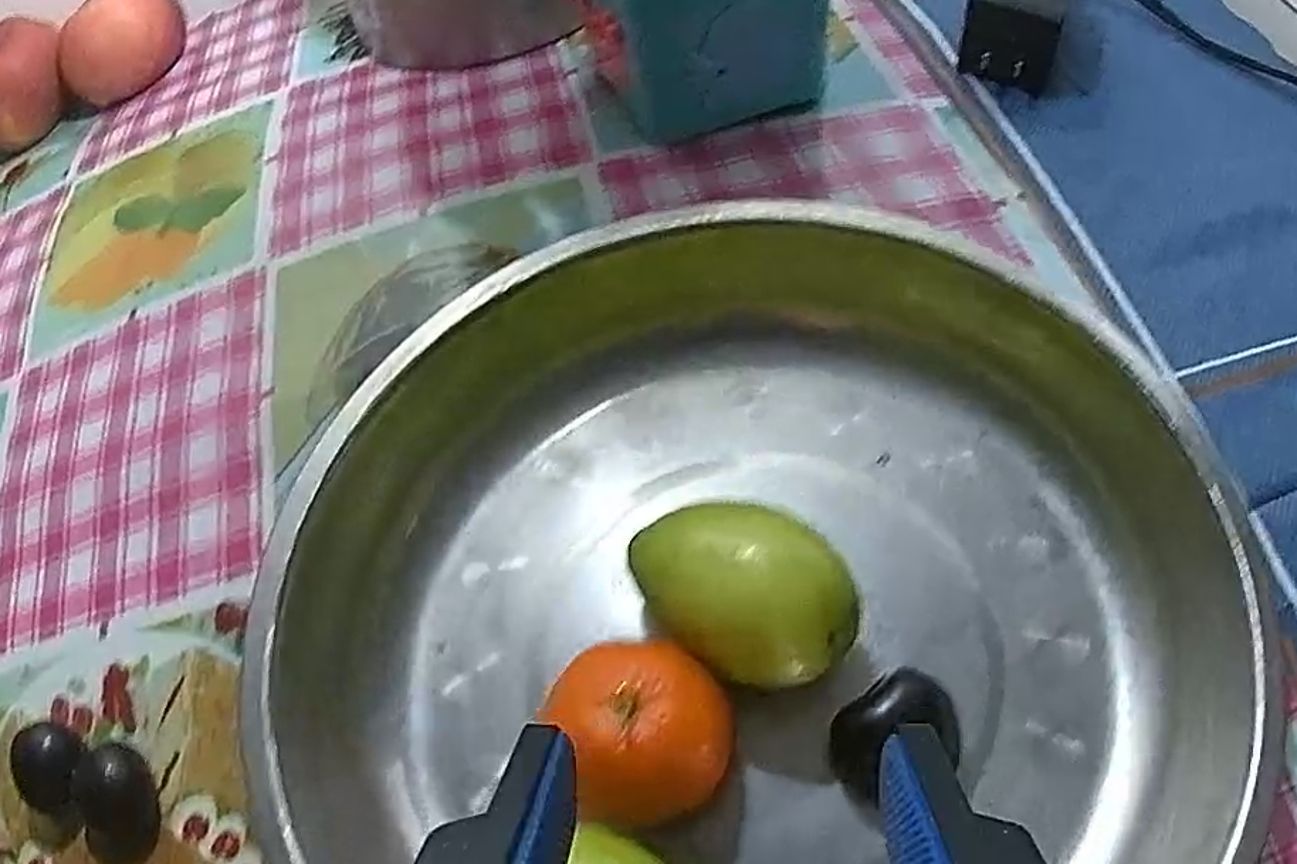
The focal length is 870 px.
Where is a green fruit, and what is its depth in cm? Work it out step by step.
Pixel: (744, 583)
Opposite edges: (659, 519), (838, 658)
Apparent size = √((838 − 659)² + (658 − 519)²) = 227 px
True size ≈ 4.8 cm
Depth = focal length × true size / apparent size = 870 × 4.8 / 227 = 18.4 cm
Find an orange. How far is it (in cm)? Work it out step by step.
Pixel: (642, 712)
Opposite edges: (607, 643), (678, 817)
Apparent size = √((678 − 607)² + (817 − 643)²) = 188 px
True size ≈ 3.8 cm
Depth = focal length × true size / apparent size = 870 × 3.8 / 188 = 17.6 cm
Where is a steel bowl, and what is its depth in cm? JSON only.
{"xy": [1036, 519], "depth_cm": 21.5}
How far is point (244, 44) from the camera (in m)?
0.351
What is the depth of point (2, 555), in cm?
22.7
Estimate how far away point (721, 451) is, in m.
0.230
